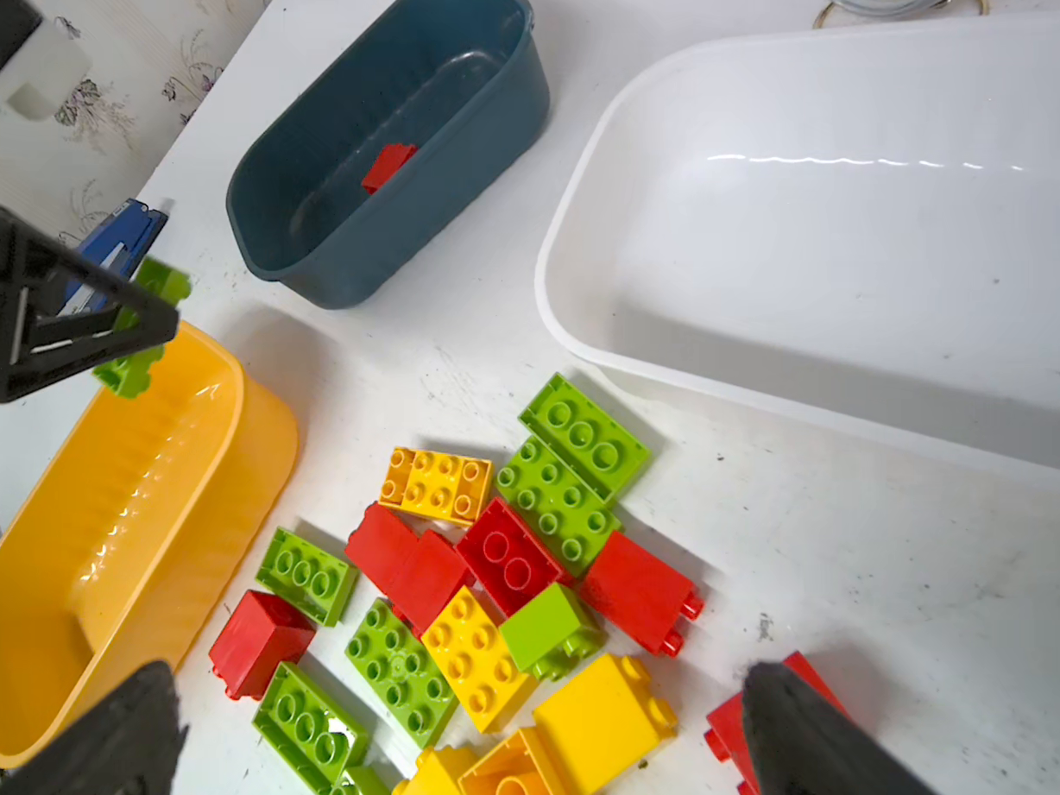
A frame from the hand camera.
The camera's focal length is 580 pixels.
1. After rotating the image a quarter turn to the right, would the red lego @ (637, 592) sit below or above the yellow brick @ (464, 642)?
below
2. Does the yellow brick @ (464, 642) sit sideways between the red lego @ (637, 592) and the image's left edge?
yes
